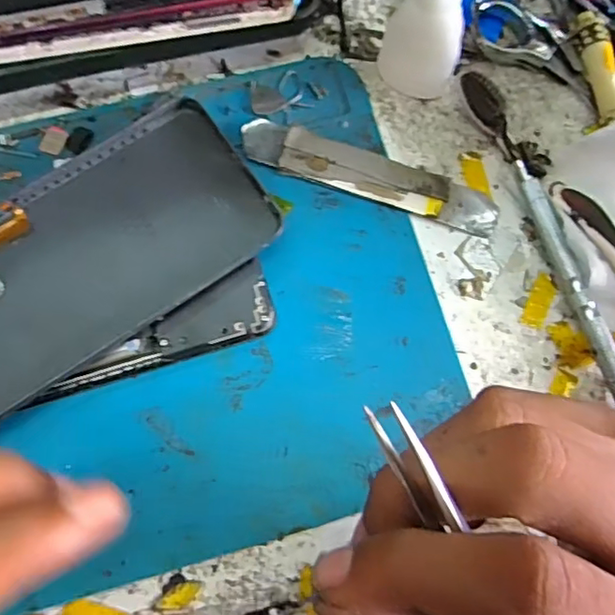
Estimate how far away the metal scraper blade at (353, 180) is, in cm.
26.0
